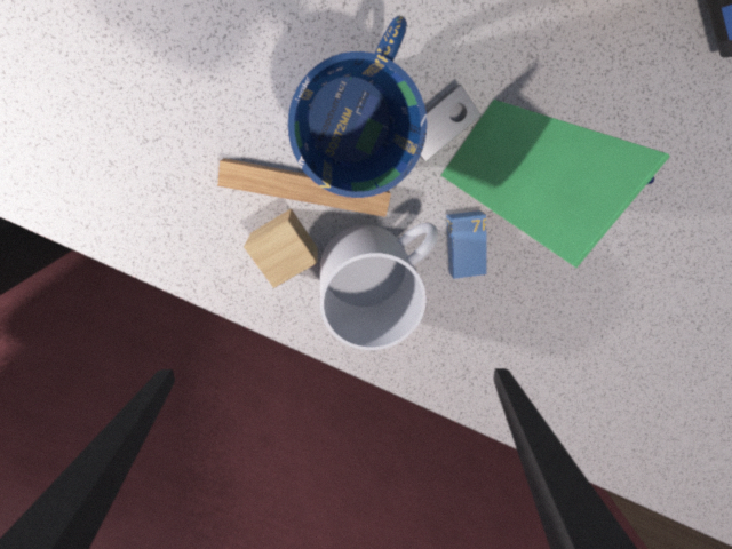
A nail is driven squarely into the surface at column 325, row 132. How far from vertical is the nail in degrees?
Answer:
0
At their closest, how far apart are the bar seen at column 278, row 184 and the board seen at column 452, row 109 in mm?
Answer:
43
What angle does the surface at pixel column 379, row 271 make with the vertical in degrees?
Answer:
90
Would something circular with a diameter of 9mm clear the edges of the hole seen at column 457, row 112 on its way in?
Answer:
yes
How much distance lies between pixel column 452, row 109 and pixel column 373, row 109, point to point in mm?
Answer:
73
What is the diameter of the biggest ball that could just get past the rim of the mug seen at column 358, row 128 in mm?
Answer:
86
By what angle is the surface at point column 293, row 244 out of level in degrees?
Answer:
1
